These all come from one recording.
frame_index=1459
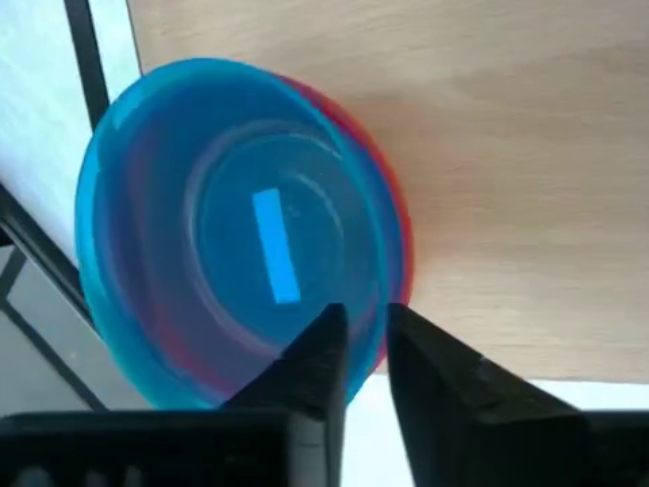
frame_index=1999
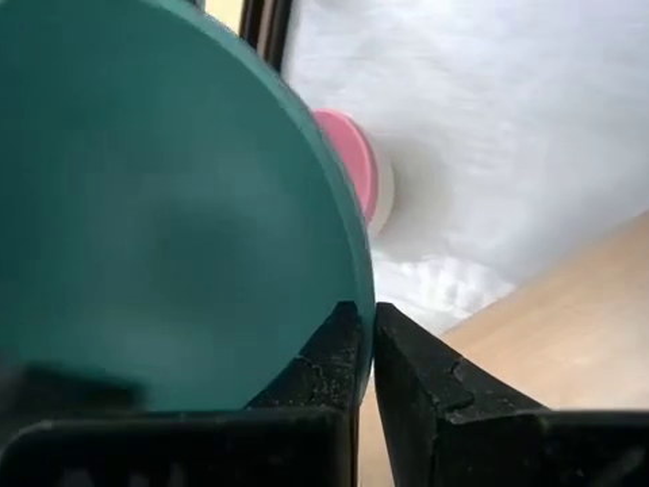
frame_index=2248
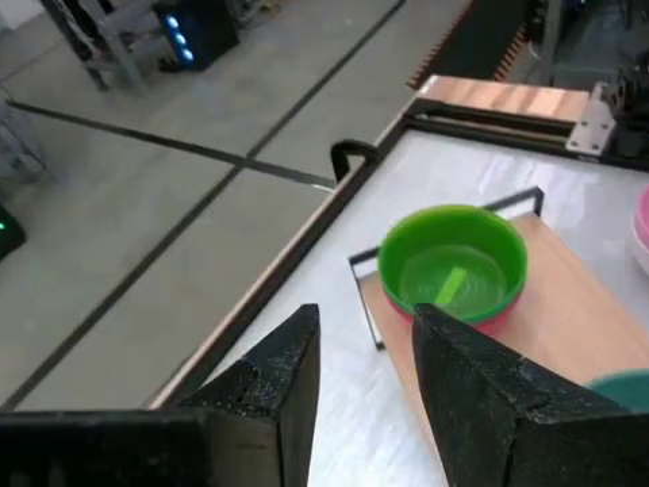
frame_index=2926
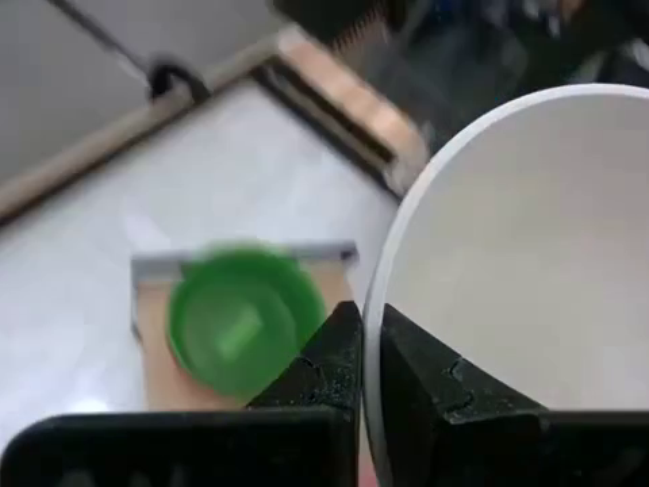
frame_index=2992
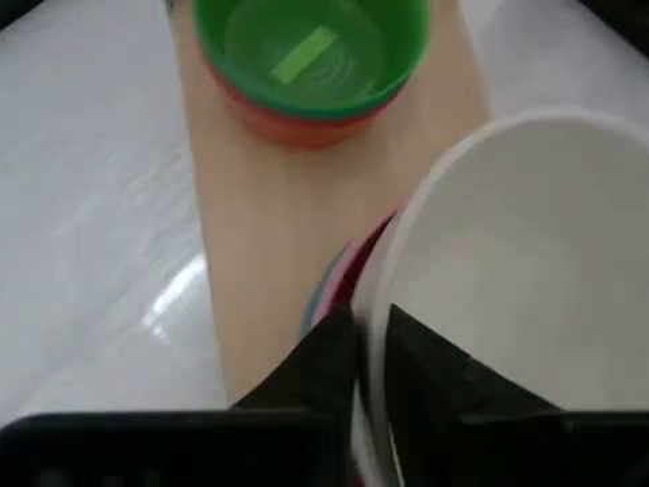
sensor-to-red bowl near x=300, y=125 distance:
0.218 m
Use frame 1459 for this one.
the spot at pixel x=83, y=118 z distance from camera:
0.404 m
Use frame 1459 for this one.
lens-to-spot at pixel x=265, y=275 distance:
0.183 m
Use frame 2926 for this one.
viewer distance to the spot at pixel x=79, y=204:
0.526 m
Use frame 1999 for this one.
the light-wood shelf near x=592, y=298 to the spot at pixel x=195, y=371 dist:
0.199 m
